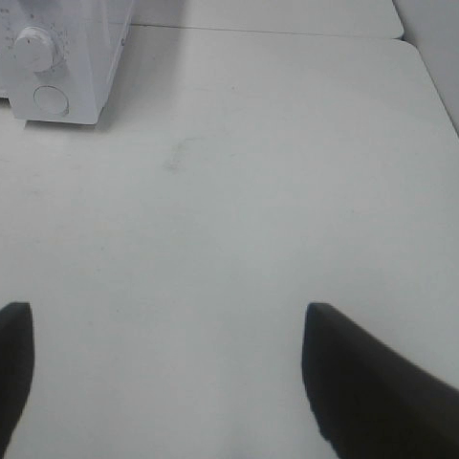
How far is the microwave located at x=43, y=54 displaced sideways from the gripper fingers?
Left: 10.9 centimeters.

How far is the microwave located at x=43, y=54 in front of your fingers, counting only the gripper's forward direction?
36.5 centimeters.

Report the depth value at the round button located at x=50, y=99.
50.0 centimeters.

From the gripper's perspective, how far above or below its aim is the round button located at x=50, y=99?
Up: 0.3 centimeters.

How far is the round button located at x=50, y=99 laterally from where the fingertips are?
Left: 11.7 centimeters.

